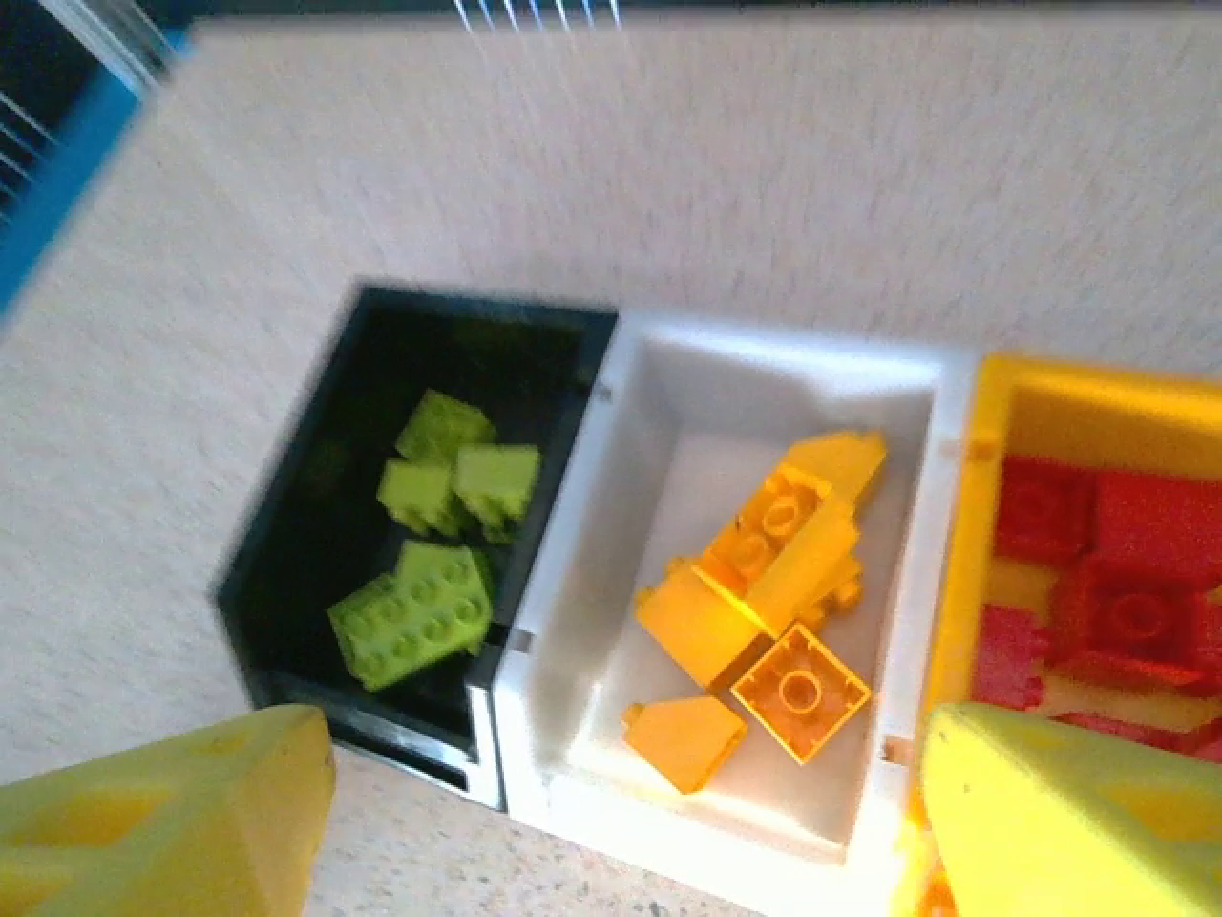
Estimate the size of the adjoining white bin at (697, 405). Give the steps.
True size: about 18.1 cm
Edge pixels: (679, 878), (765, 327)
Size in the image = sqrt((765 - 679)^2 + (878 - 327)^2) = 558 px
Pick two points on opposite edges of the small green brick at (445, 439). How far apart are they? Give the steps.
True size: about 3.0 cm
Edge pixels: (433, 464), (463, 404)
Size in the image = sqrt((463 - 433)^2 + (464 - 404)^2) = 67 px
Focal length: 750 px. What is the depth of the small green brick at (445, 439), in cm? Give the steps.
Distance = focal length * true size / size in the image = 750 * 3.0 / 67 = 33.6 cm
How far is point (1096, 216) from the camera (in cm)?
32.3
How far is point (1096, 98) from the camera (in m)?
0.346
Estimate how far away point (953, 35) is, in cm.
38.3
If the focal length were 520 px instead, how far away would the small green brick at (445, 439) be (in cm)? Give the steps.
Distance = focal length * true size / size in the image = 520 * 3.0 / 67 = 23.3 cm
